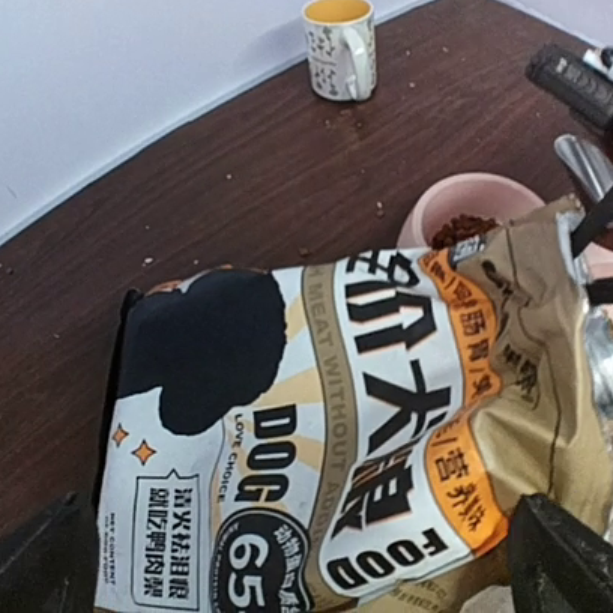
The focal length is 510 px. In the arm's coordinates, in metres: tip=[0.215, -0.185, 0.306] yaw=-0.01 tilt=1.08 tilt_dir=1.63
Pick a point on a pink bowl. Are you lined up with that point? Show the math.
Pink bowl: at (471, 193)
Going straight down, the gripper lands at: (338, 563)
Error right in the image ≈ 0.133 m
Error up in the image ≈ 0.333 m
Image right, in the arm's axes = (cos(yaw), sin(yaw)) = (cos(-0.01), sin(-0.01)) = (1.000, -0.010)
Image up, in the arm's axes = (-sin(yaw), cos(yaw)) = (0.010, 1.000)
Move = error right * image right + error up * image up = 0.133 * (1.000, -0.010) + 0.333 * (0.010, 1.000) = (0.136, 0.332) m
New position = tip + move = (0.215, -0.185) + (0.136, 0.332) = (0.351, 0.147) m
Distance to move = sqrt(0.136^2 + 0.332^2) = 0.359 m
Lined up (within 0.02 m)? 0.359 >= 0.02, so no
